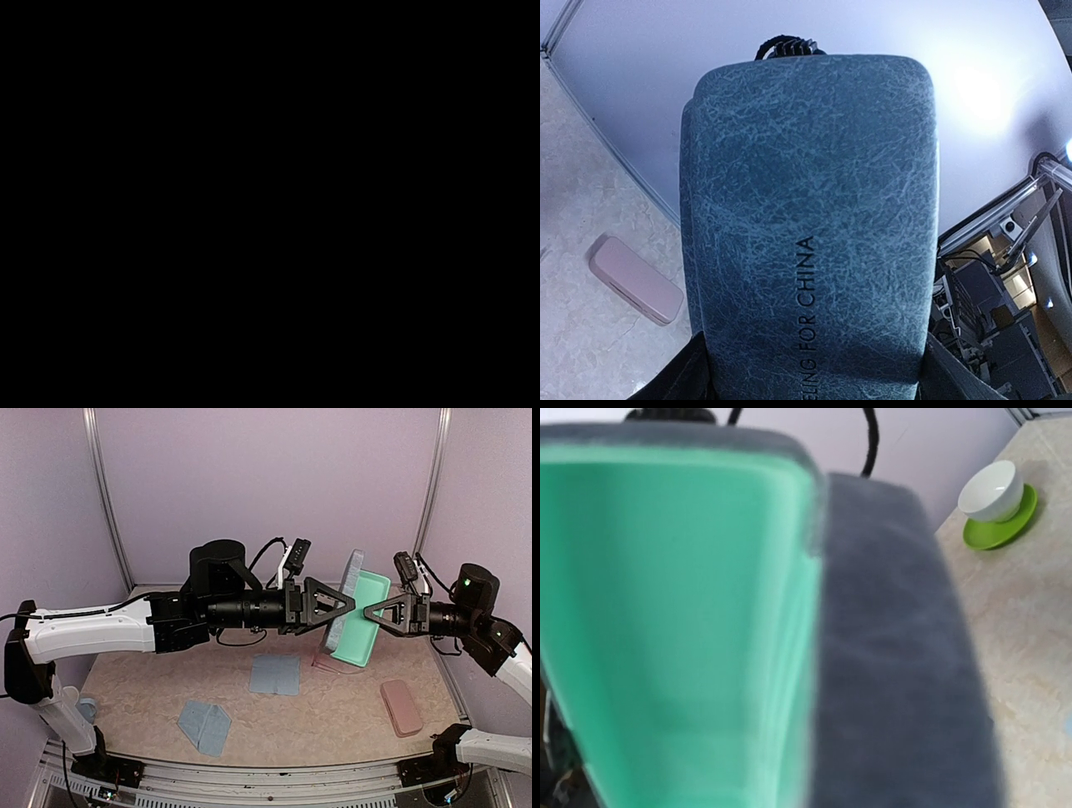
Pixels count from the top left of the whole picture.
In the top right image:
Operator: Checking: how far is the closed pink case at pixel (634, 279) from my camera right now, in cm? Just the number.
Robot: 39.0
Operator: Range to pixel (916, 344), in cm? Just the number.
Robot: 6.4
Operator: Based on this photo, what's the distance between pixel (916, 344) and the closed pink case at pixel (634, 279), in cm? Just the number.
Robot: 44.7
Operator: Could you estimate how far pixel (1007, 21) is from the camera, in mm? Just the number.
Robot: 417
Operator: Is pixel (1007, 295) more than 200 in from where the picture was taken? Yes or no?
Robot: no
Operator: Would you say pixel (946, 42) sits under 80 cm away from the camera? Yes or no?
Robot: yes
